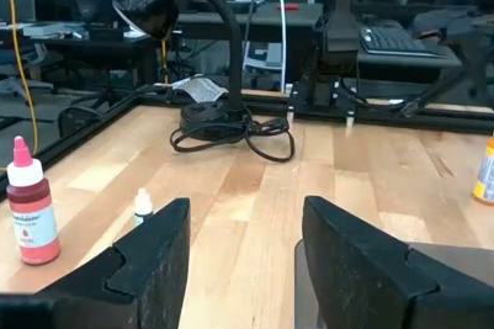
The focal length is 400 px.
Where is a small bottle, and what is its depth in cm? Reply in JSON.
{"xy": [28, 196], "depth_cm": 34.0}
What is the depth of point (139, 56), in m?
2.238
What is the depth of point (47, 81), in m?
3.924
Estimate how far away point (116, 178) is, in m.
0.529
